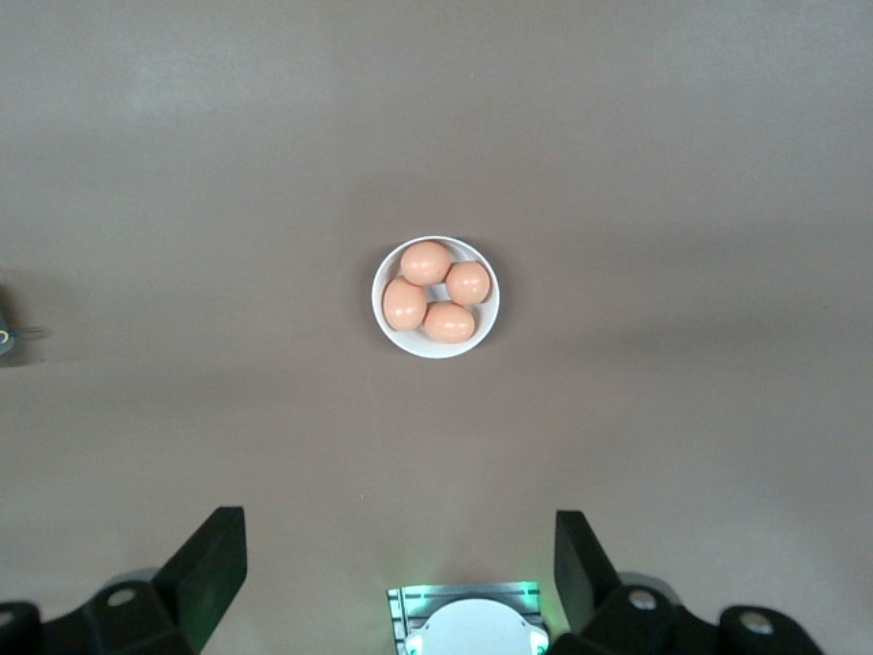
- TCP to the bowl at (413,341) along tool axis (meters): 0.36
- hand move to the orange-brown egg at (450,324) (meters): right 0.02, up 0.03 and forward 0.34
